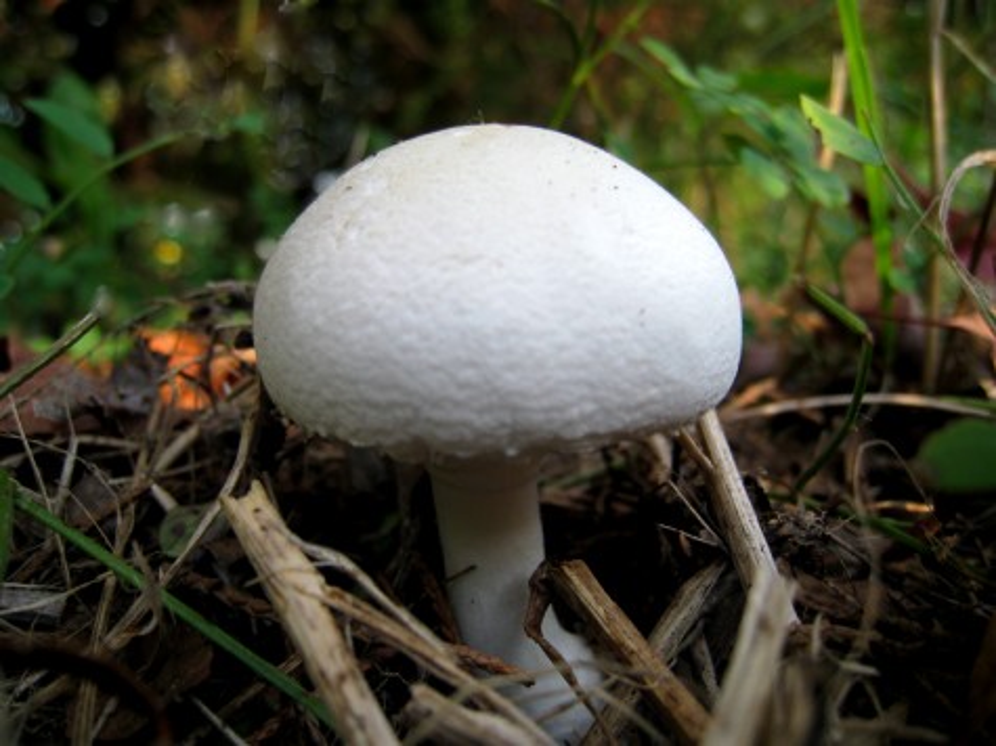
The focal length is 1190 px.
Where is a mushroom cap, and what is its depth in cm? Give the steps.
Position in the image: (493, 302)
Endpoints: (254, 306), (737, 294)
Size in the image = sqrt((737 - 254)**2 + (306 - 294)**2) = 483 px
True size ~ 6.3 cm
Depth = focal length * true size / size in the image = 1190 * 6.3 / 483 = 15.5 cm
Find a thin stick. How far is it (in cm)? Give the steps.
Position in the image: (737, 510)
Endpoints: (705, 413), (789, 621)
Size in the image = sqrt((789 - 705)**2 + (621 - 413)**2) = 224 px
True size ~ 3.4 cm
Depth = focal length * true size / size in the image = 1190 * 3.4 / 224 = 18.1 cm
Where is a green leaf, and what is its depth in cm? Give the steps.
Position in the image: (74, 124)
Endpoints: (30, 99), (112, 147)
Size in the image = sqrt((112 - 30)**2 + (147 - 99)**2) = 95 px
True size ~ 1.9 cm
Depth = focal length * true size / size in the image = 1190 * 1.9 / 95 = 23.8 cm
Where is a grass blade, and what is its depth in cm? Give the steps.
Position in the image: (177, 608)
Endpoints: (17, 495), (332, 726)
Size in the image = sqrt((332 - 17)**2 + (726 - 495)**2) = 391 px
True size ~ 5.3 cm
Depth = focal length * true size / size in the image = 1190 * 5.3 / 391 = 16.1 cm
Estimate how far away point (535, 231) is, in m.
0.157
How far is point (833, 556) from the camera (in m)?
0.188
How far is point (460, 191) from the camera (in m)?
0.162
